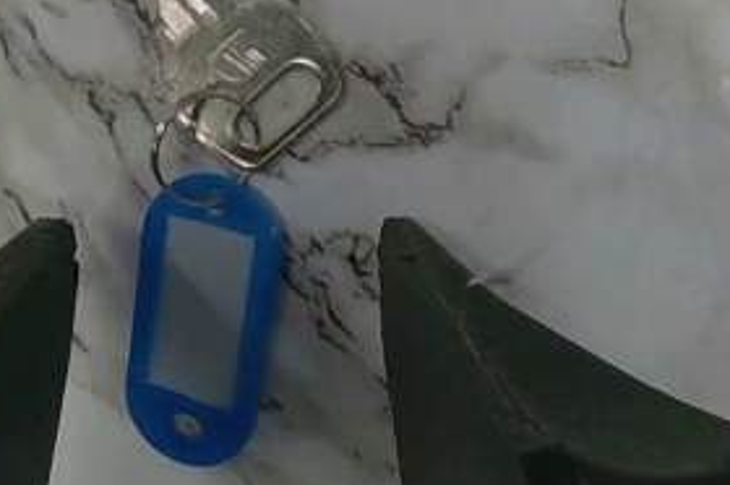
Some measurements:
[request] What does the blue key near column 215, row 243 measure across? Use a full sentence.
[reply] The width of the blue key near column 215, row 243 is 0.022 meters.
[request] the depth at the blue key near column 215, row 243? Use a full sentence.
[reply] The blue key near column 215, row 243 has a depth from the camera of 0.156 meters.
